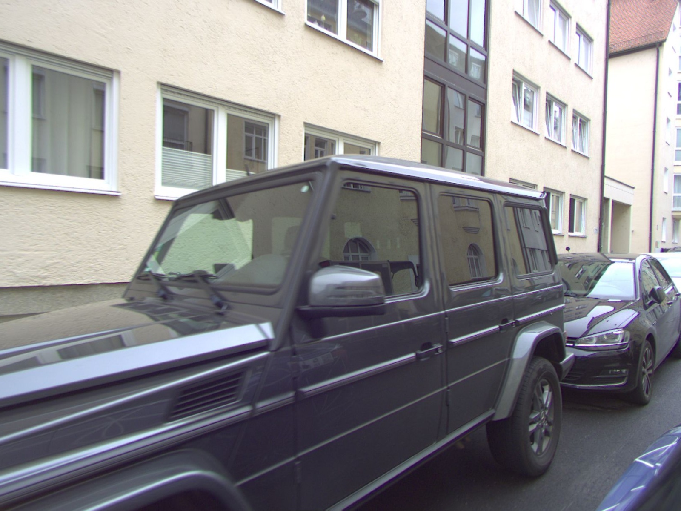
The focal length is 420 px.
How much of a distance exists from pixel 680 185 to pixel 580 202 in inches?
677

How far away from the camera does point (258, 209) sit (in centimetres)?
311

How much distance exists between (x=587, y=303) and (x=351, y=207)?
13.5 ft

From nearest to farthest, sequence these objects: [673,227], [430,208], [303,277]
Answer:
1. [430,208]
2. [303,277]
3. [673,227]

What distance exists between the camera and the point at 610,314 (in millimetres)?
4353

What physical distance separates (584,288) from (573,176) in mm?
9851

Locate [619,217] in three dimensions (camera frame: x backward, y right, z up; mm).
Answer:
(-20752, 12966, 1696)

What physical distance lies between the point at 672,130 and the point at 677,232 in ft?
22.8

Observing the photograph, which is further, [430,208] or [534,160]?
[534,160]

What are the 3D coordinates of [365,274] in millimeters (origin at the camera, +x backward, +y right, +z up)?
(-2561, 147, -109)

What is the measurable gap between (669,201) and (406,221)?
3010cm

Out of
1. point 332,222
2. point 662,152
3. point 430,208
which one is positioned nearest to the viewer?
point 332,222

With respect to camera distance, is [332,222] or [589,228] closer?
[332,222]

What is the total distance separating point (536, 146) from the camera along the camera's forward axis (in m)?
12.4

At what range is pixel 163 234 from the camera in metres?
2.63

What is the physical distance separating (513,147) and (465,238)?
9507 millimetres

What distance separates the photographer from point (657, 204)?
24468 millimetres

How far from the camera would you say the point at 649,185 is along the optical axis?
24.7 m

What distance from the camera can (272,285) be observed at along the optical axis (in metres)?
3.15

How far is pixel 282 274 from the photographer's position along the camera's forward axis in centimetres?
309

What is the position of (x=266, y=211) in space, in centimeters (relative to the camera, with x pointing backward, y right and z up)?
(-317, -56, 32)

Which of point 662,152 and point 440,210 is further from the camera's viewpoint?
point 662,152

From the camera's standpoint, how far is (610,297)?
15.4 feet
